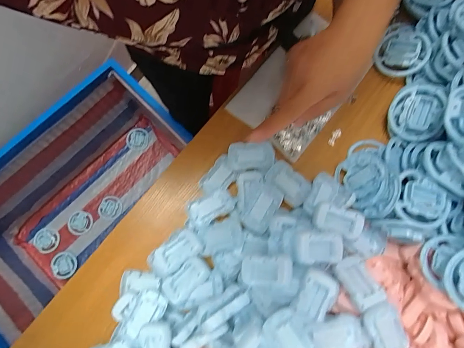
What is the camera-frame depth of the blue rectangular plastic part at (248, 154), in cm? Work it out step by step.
Opposite edges: (227, 157), (275, 156)
Actual size across the line of sight ≈ 9.5 cm
Apparent size = √((275 - 227)² + (157 - 156)²) = 48 px
Focal length ≈ 290 px
Depth = focal length × actual size / apparent size = 290 × 9.5 / 48 = 57.4 cm
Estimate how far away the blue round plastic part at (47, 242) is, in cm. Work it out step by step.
Opposite edges: (56, 231), (38, 250)
Actual size across the line of sight ≈ 11.6 cm
Apparent size = √((56 - 38)² + (250 - 231)²) = 26 px
Depth = focal length × actual size / apparent size = 290 × 11.6 / 26 = 129.4 cm
